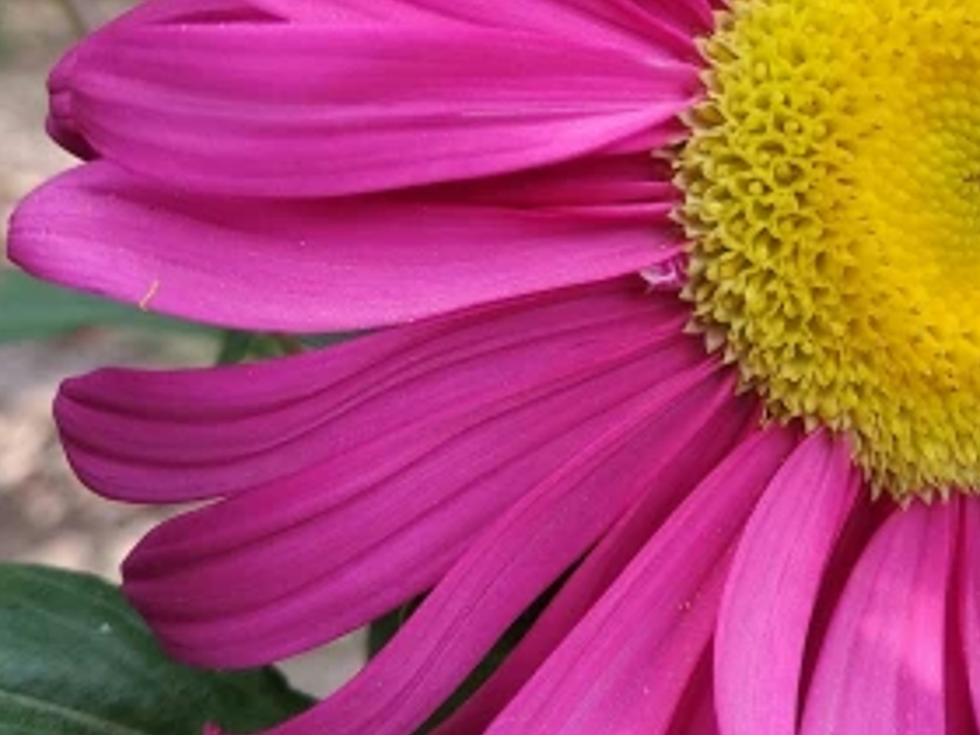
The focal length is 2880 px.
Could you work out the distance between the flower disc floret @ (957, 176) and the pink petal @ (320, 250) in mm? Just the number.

33

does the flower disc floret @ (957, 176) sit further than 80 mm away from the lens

yes

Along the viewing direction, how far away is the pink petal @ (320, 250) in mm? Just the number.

118

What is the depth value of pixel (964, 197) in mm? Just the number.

136

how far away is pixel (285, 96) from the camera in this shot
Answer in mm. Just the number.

115

